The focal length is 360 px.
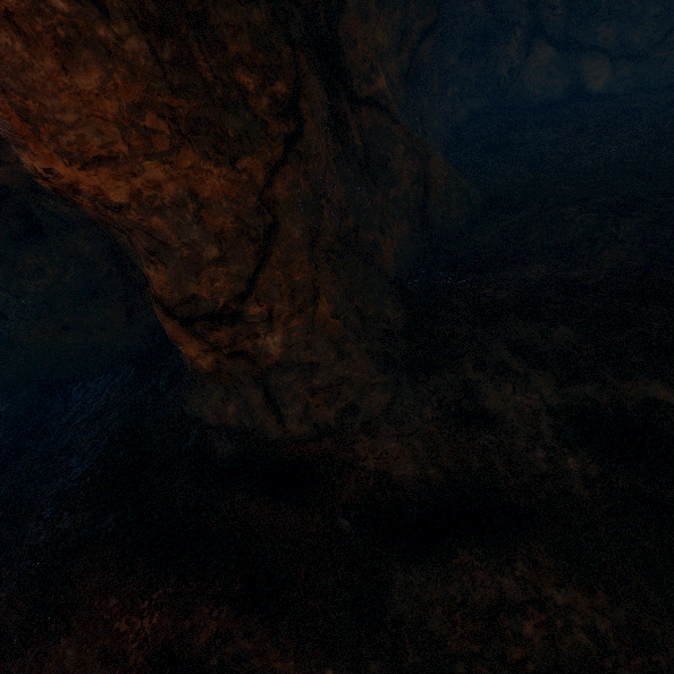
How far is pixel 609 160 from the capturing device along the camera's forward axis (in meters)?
5.10

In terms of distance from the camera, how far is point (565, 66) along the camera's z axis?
7.72m

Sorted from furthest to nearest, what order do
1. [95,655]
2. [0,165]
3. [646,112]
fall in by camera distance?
[646,112]
[0,165]
[95,655]

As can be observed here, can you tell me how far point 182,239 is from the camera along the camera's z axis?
244cm

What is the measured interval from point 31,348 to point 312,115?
4.93 metres

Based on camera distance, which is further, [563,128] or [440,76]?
[440,76]

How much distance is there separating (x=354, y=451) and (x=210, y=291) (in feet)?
5.29

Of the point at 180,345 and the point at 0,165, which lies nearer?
the point at 180,345

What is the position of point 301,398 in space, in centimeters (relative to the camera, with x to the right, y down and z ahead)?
(-29, 51, 298)

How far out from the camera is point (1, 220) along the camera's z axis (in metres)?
4.40

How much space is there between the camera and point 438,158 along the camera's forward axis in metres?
4.96

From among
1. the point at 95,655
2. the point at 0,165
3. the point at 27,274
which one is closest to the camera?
the point at 95,655

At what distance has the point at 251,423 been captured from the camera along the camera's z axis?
3.24 m

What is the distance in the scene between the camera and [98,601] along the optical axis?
2.53m

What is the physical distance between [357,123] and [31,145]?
311cm

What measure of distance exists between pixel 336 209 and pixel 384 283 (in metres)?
0.92

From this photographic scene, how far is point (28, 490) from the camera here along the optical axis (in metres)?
3.59

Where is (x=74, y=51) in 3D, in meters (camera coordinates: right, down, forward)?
(-1.33, -1.44, 1.88)

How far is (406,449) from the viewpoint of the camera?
269cm

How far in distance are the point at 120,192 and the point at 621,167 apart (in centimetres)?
597

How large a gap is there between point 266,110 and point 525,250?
3187mm

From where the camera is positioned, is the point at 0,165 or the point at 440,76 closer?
the point at 0,165

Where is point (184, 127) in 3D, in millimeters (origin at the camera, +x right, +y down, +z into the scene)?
(-915, -1257, 2214)
